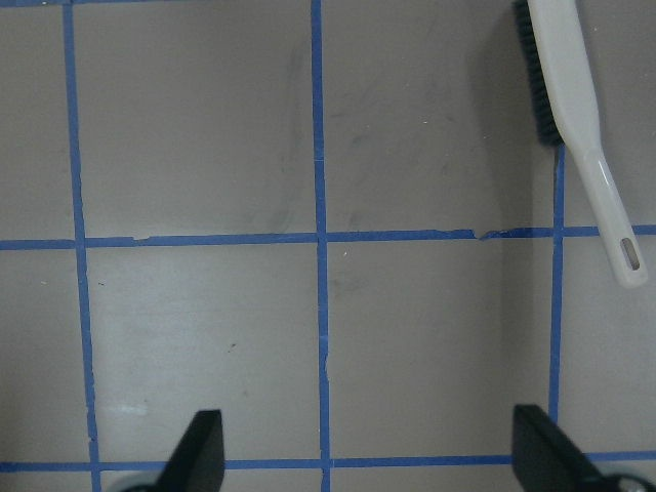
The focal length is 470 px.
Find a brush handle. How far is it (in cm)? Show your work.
Location: (622, 250)
Edges: (587, 151), (636, 286)
Apparent size = √((636 − 587)² + (286 − 151)²) = 144 px
True size ≈ 12.2 cm
Depth = focal length × true size ÷ apparent size = 470 × 12.2 ÷ 144 = 39.8 cm
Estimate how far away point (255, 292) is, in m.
0.485
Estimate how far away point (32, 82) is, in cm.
46.5
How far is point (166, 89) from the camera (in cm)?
46.6
